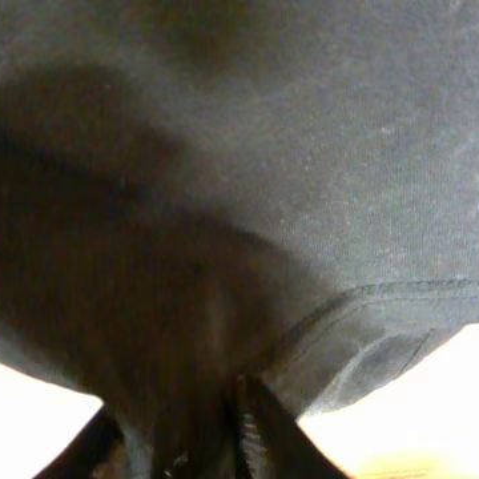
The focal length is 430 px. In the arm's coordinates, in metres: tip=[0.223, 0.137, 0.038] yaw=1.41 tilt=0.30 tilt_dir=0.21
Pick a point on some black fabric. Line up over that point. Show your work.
Black fabric: at (172, 197)
Going straight down, the gripper lands at: (175, 263)
Offset right in the picture: about 0.000 m
Offset up in the picture: about 0.019 m
Picture right, in the arm's axes = (cos(yaw), sin(yaw)) = (cos(1.41), sin(1.41)) = (0.160, 0.987)
Picture up, in the arm's axes = (-sin(yaw), cos(yaw)) = (-0.987, 0.160)
Move = offset right * picture right + offset up * picture up = 0.000 * (0.160, 0.987) + 0.019 * (-0.987, 0.160) = (-0.019, 0.003) m
Target = tip + move = (0.223, 0.137) + (-0.019, 0.003) = (0.204, 0.140) m
Distance to move = sqrt((-0.019)^2 + 0.003^2) = 0.019 m
Lined up before the move (within 0.02 m)? 0.019 < 0.02, so yes
